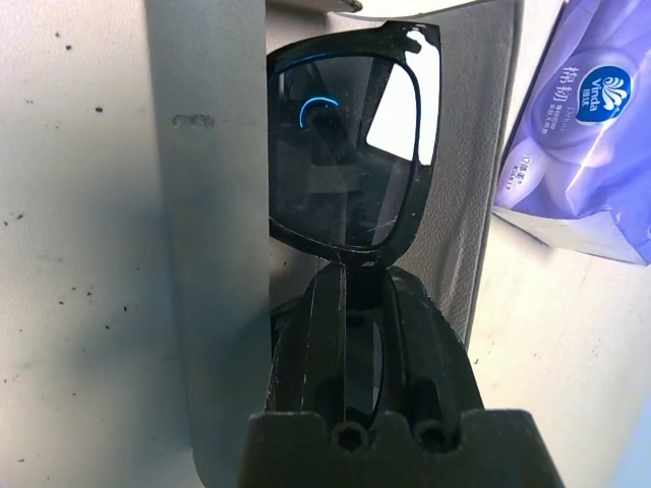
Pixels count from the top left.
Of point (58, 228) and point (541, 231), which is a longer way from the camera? point (541, 231)
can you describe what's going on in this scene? a black gripper is reaching over a pair of dark sunglasses, which sit partly under a grey flap. a purple vinda tissue pack lies off to the upper right. everything is on a pale, speckled surface.
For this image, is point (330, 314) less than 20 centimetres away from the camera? yes
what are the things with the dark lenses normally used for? they're worn to shield your eyes from bright sunlight.
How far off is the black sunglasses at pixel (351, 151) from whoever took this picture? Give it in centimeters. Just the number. 11.1
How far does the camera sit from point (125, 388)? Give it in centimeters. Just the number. 12.2
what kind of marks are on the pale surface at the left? it has small dark specks scattered across it.
